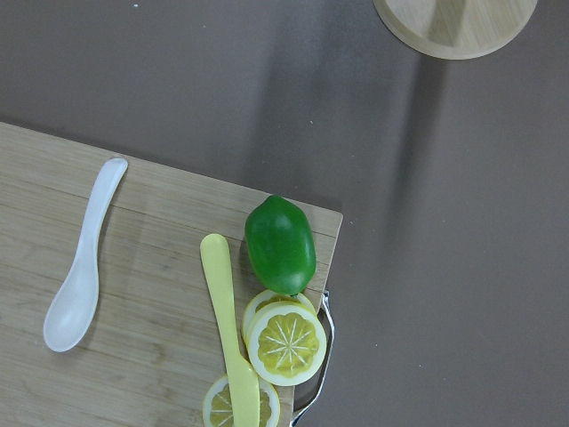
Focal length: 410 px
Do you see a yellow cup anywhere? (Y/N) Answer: N
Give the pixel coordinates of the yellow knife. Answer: column 227, row 320
